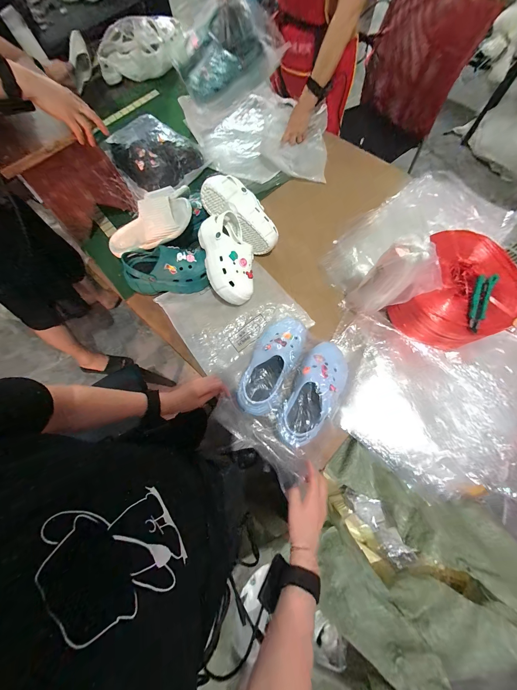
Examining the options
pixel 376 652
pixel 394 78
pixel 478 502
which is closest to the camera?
pixel 376 652

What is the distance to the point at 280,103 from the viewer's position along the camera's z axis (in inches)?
34.51

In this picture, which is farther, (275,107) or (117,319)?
(117,319)

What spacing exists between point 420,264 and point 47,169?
0.905m

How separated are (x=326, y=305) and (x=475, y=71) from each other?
5.710 ft

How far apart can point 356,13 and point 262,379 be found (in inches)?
37.69

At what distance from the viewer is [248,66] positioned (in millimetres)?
741

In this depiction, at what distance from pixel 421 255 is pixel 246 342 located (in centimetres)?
43.6

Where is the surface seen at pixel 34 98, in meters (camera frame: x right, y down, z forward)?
(-0.461, -0.505, 0.504)

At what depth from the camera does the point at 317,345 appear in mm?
603

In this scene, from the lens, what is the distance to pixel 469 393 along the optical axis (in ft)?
1.861

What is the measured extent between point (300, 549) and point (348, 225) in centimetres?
84.1

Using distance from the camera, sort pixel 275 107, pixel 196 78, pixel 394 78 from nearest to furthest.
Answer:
pixel 196 78 → pixel 275 107 → pixel 394 78

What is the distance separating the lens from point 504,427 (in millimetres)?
533

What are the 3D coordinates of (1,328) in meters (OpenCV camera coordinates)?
(-1.357, -0.089, 1.297)

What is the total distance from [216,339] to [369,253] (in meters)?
0.517

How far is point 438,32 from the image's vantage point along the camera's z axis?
98.7 cm

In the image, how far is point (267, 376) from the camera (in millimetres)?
569

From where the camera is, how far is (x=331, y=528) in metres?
0.583

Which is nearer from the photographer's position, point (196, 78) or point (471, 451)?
point (471, 451)

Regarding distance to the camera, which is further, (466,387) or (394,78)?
(394,78)

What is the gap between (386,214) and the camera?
2.446 ft

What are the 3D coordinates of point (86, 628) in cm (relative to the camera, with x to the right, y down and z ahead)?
(-12.6, 20.7, 17.9)
